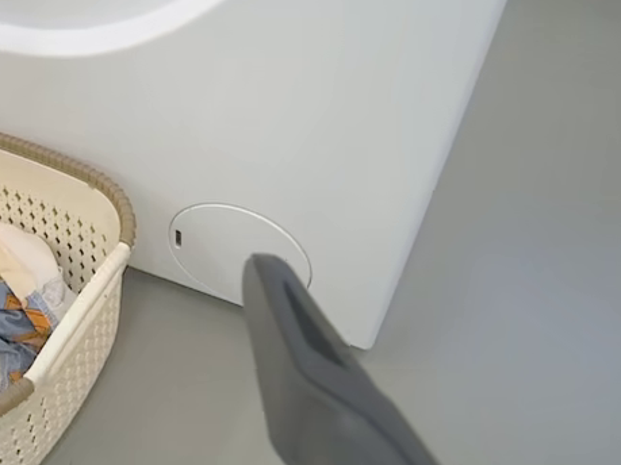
Find the depth of the point at x=256, y=108. Use millimetres. A rough figure will do.
372 millimeters
Which has the lower depth value, the point at x=558, y=238 or the point at x=53, y=200?
the point at x=53, y=200
Quick one: depth of the point at x=22, y=312 (millimetres)? A rough figure will do.
440 millimeters
